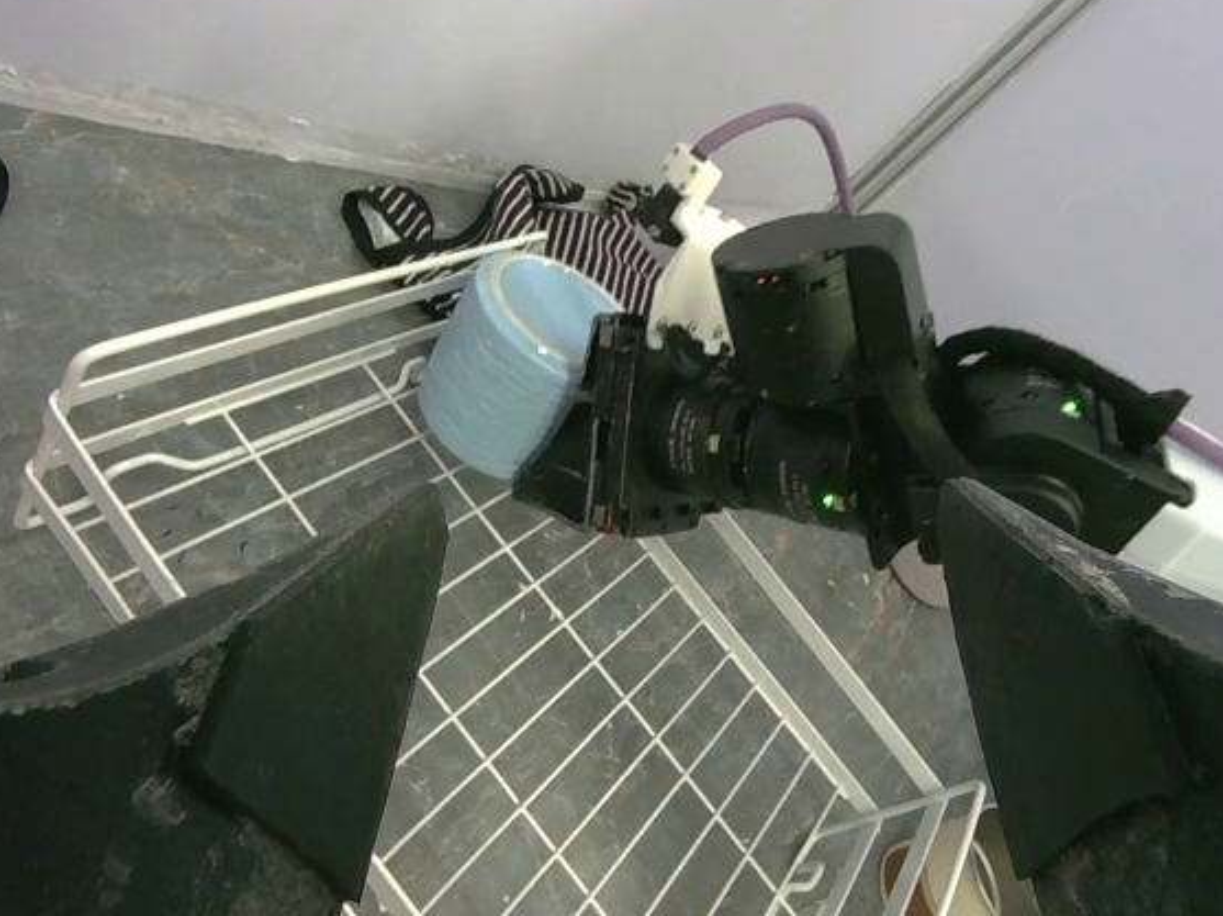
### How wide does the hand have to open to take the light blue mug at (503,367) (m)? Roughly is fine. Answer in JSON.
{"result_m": 0.07}

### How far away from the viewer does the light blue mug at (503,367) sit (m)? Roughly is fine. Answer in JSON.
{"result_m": 0.41}

